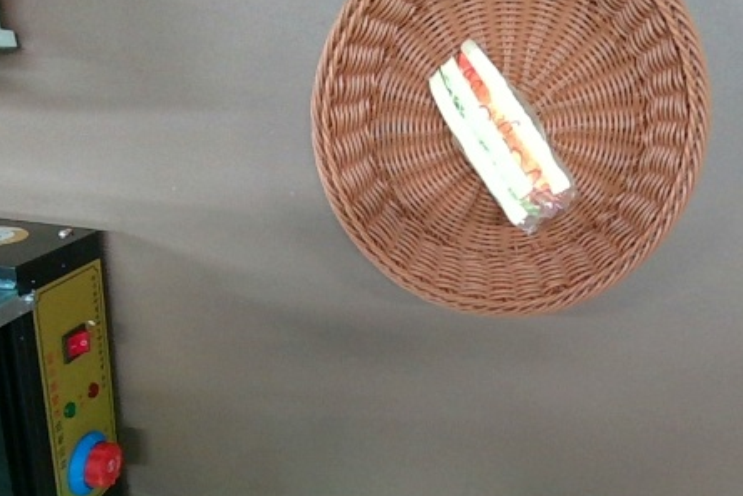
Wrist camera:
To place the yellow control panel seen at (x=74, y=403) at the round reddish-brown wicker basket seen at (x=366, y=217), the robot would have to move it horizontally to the right in the image.
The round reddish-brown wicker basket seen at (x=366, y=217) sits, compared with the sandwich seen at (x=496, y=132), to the left in the photo.
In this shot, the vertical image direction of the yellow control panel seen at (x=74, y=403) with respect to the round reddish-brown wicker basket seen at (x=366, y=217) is down.
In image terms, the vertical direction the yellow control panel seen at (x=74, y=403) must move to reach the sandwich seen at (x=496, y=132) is up.
